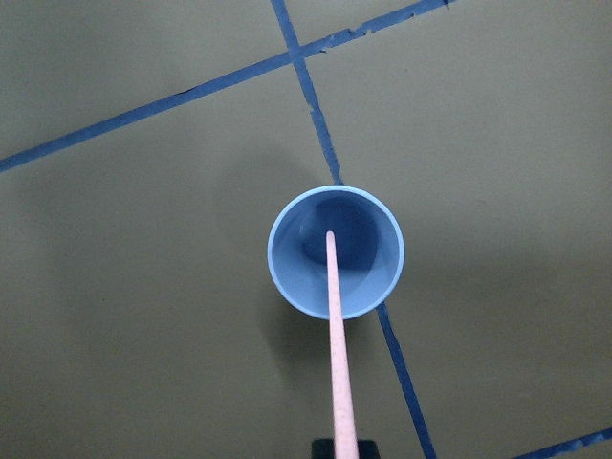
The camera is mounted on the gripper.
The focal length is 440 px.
> How far does the spot at x=527, y=418 sit from the spot at x=25, y=200? [meters]
0.478 metres
> At what distance from the camera does the spot at x=489, y=258 appear? [meters]
0.373 metres
> Depth reading at the spot at x=142, y=47? [meters]
0.366 metres
